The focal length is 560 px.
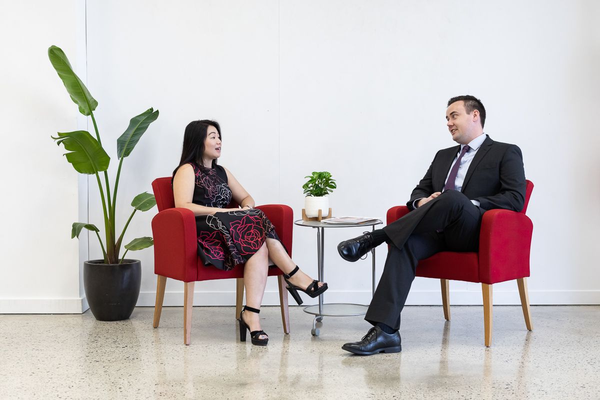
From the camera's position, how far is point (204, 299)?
380cm

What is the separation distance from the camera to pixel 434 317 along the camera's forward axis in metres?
3.44

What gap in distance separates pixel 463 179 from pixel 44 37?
2723 millimetres

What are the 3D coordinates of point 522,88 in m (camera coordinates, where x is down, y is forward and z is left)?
(-0.76, 3.82, -1.53)

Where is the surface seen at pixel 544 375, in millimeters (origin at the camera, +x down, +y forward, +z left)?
(722, 2287, -1008)

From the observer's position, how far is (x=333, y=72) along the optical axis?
12.4 feet

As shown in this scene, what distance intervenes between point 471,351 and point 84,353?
6.03ft

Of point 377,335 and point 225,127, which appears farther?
point 225,127

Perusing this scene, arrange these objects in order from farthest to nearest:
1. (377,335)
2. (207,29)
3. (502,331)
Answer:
(207,29), (502,331), (377,335)

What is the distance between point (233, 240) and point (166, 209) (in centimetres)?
45

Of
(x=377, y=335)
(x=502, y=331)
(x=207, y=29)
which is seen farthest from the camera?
(x=207, y=29)

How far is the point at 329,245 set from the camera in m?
3.82

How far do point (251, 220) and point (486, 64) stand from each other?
2.06 m

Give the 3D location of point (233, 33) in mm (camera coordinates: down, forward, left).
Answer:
(-1127, 3754, 448)

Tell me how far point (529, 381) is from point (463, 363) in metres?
0.31

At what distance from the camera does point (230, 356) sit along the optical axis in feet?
8.43

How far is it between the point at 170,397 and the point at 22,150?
7.38 feet

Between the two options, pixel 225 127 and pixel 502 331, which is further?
pixel 225 127

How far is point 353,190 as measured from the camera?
3.82 meters

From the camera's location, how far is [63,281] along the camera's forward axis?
358cm

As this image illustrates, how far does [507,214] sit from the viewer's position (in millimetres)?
2766

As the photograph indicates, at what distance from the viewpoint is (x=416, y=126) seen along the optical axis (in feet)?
12.5

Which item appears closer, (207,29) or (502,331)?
(502,331)
